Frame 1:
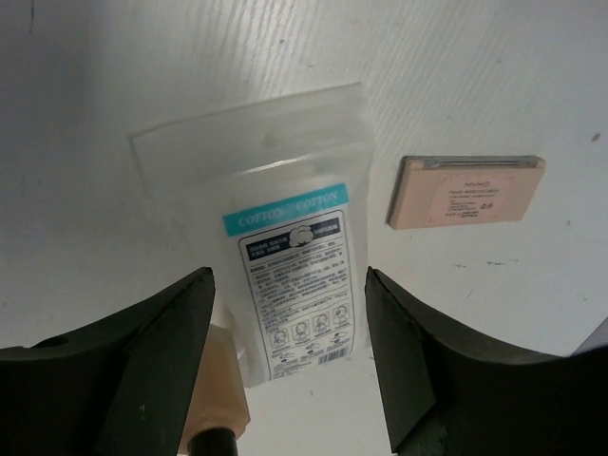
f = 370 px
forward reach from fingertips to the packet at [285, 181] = 4.6 cm
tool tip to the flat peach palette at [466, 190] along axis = 8.6 cm
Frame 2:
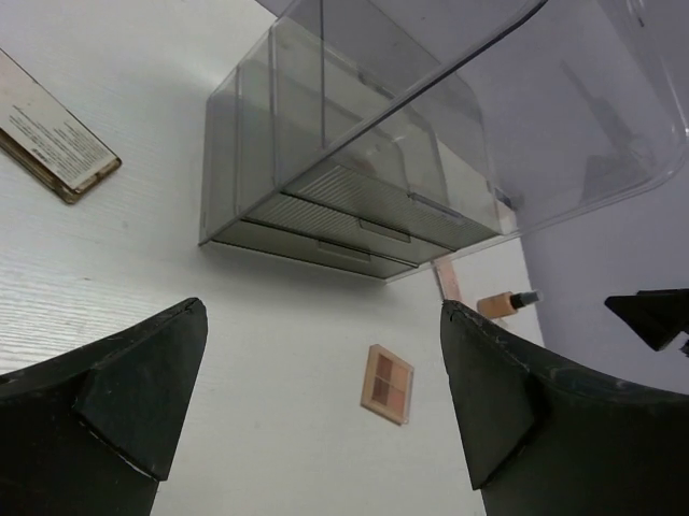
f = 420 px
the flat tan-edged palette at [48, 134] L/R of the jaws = Left
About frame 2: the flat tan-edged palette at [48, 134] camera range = 29.3 cm
